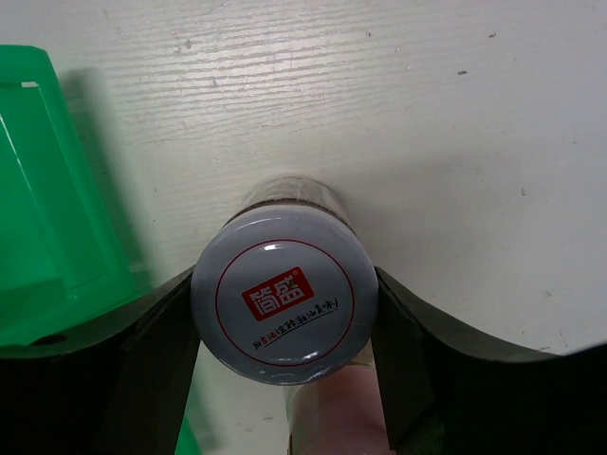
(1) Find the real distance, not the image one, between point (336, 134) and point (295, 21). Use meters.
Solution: 0.059 meters.
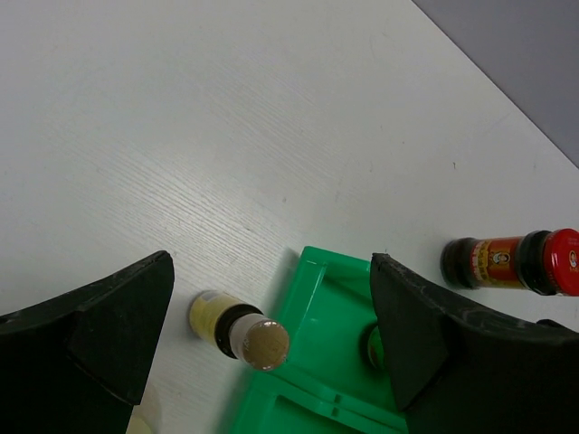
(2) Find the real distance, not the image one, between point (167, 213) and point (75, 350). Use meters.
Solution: 0.254 meters.
